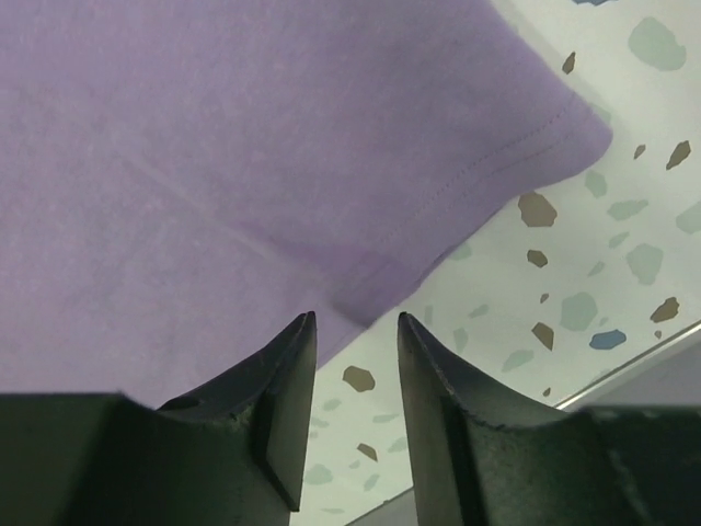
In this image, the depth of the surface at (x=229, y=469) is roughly 6 cm.
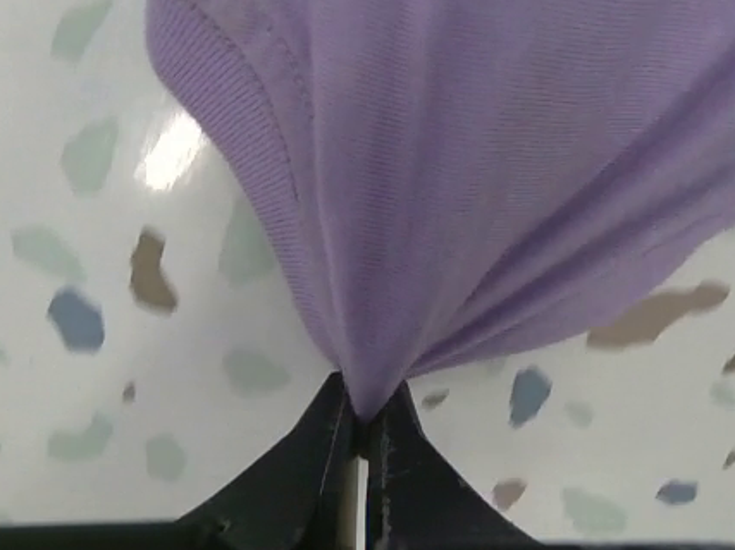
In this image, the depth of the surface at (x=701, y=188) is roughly 13 cm.
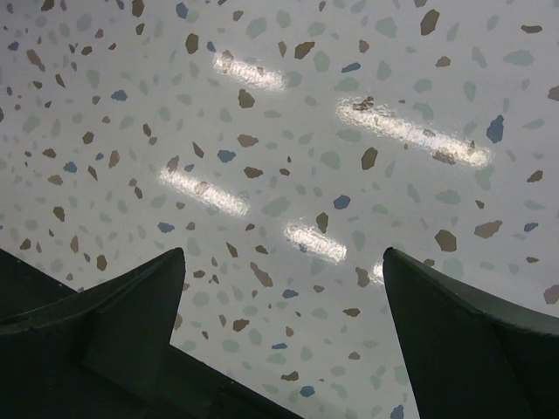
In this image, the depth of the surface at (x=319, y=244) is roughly 33 cm.
